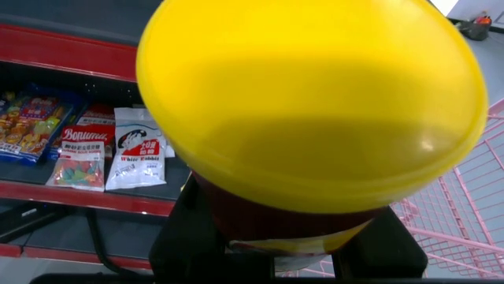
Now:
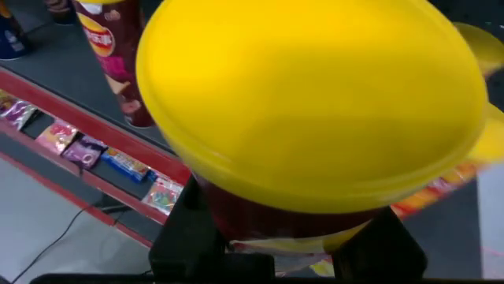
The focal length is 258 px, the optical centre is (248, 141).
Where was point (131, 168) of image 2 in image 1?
[17, 151]
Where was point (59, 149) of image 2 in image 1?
out of view
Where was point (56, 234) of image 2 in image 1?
out of view
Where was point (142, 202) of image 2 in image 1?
[47, 185]
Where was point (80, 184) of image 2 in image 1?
out of view
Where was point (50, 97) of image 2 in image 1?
out of view
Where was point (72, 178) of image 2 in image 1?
out of view
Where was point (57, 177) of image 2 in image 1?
out of view
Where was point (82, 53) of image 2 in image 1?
out of view
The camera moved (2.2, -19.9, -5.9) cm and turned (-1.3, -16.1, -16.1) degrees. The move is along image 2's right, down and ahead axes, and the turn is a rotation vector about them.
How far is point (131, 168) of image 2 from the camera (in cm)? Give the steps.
Match in image 1: (17, 151)
Lens distortion: small
Corrected for the turn = (17, 151) rotated by (1.3, 16.1, 16.1) degrees = (128, 100)
Shift in y = 100 − 168 = -68 px
Pixels from centre = 100 − 141 = -41 px
Depth = (focal length × move down − pixels from centre × move ahead) ÷ shift = (258 × (-19.9) − (-41) × (-5.9)) ÷ (-68) = (-5134.2 − 241.9) ÷ (-68) = -5376.1 ÷ (-68) = 79.1 cm
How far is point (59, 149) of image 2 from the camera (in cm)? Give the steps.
Match in image 1: out of view, so can't triangulate
Depth ≈ 83.7 cm
